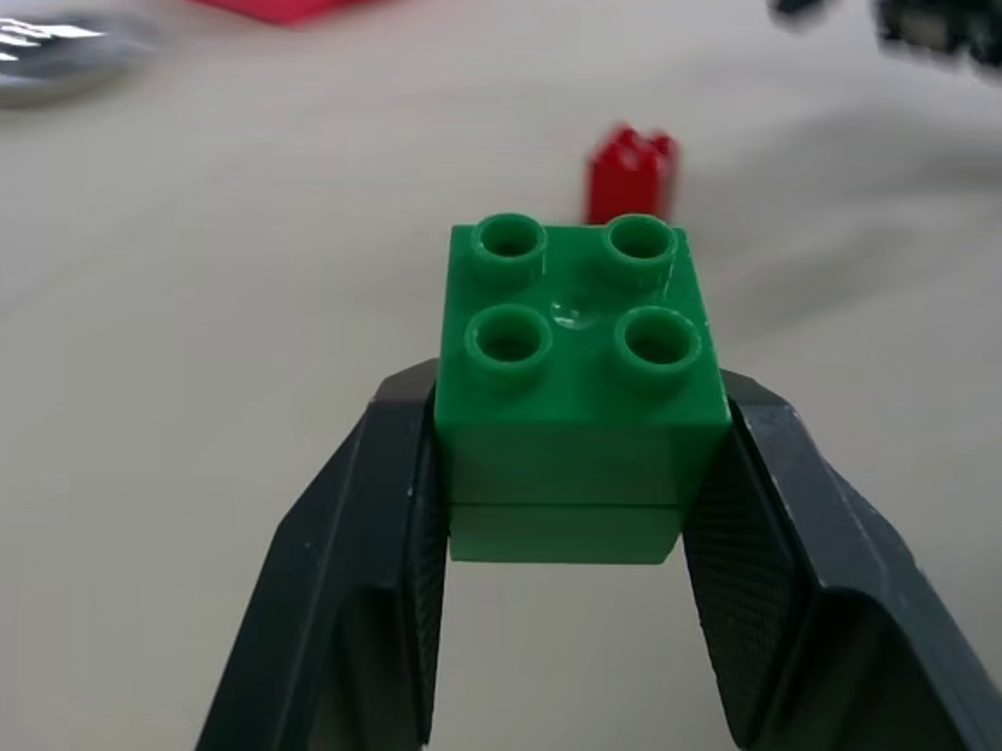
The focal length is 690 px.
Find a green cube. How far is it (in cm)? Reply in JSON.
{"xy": [583, 397], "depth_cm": 7.4}
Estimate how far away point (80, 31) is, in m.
0.476
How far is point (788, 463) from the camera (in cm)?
6.8
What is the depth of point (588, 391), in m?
0.075
